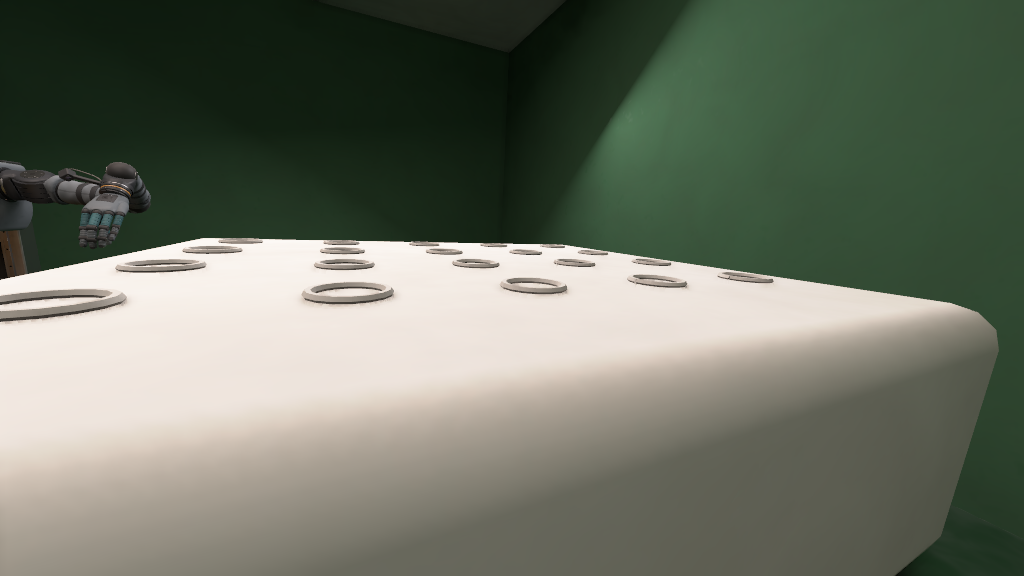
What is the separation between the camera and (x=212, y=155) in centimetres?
283.6

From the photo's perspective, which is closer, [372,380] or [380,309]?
[372,380]

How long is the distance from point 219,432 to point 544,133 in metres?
3.31

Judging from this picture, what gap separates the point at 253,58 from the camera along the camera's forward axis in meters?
2.83

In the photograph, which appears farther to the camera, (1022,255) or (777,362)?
(1022,255)

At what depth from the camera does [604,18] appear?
238.1 centimetres

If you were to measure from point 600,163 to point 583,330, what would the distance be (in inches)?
97.19

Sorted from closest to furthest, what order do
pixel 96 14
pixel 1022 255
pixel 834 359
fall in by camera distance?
pixel 834 359 < pixel 1022 255 < pixel 96 14

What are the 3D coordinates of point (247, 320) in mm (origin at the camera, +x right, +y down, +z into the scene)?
(-155, 19, 213)

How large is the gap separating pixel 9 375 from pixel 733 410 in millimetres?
308

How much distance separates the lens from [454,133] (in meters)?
3.59

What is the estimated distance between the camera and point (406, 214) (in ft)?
11.61

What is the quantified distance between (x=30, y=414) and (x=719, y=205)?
6.573 ft

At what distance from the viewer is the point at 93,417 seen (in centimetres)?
11.1

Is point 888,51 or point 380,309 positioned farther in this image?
point 888,51

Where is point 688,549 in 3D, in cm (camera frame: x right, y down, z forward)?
(9.2, 13.7, 19.0)

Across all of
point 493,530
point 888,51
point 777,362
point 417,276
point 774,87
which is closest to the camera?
point 493,530

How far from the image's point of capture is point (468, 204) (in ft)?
12.41

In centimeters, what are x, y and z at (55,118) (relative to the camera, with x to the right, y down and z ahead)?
(-308.4, -114.5, 245.3)

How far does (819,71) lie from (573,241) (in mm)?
1647

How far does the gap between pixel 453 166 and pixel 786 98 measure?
2.81 metres

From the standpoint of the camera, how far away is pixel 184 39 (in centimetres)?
264.8

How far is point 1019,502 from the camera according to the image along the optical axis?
977 mm
